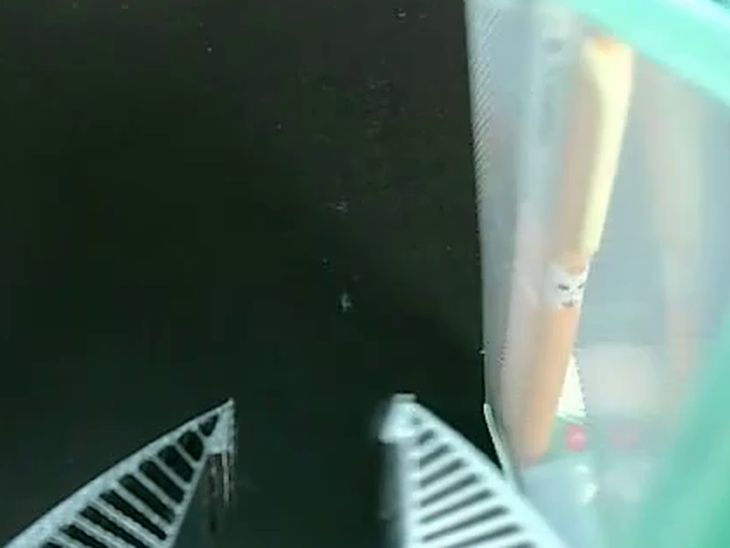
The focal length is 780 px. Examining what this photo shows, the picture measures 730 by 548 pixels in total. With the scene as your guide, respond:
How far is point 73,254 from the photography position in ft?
1.21

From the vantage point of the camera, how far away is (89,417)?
32.9 cm

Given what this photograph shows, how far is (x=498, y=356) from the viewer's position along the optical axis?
1.066 feet

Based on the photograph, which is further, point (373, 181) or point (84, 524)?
point (373, 181)

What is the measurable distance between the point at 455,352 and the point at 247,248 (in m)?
0.11

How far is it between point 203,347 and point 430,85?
17.2 centimetres

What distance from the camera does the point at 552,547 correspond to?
99mm

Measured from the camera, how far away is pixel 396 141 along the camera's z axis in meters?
0.38

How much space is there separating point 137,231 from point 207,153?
0.05 m

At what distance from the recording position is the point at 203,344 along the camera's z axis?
0.34 m

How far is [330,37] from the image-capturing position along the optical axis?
0.42m

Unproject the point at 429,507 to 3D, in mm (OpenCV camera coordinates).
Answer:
(9, 32, 107)

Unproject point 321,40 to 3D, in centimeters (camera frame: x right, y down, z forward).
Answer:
(-2.3, -12.2, 41.9)

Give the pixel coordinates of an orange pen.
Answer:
[578, 245]

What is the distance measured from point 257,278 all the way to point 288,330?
1.21 inches

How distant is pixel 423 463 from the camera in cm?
11.7
